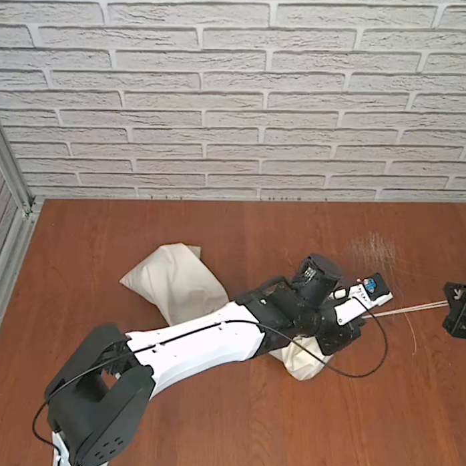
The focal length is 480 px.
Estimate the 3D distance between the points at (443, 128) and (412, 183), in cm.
16.8
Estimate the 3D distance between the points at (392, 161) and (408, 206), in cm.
13.2
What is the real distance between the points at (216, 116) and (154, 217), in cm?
29.8
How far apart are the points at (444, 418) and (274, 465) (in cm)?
32.8
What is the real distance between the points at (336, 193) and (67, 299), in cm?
70.9
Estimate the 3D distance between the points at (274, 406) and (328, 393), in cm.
10.9
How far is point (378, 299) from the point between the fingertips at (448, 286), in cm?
10.2
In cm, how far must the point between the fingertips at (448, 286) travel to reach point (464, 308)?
11.0
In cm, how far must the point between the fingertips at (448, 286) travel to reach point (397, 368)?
29.9
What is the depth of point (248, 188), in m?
1.242
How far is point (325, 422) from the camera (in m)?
0.887
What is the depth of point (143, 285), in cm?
100.3
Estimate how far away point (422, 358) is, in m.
0.969
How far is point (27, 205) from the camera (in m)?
1.246
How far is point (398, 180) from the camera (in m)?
1.221
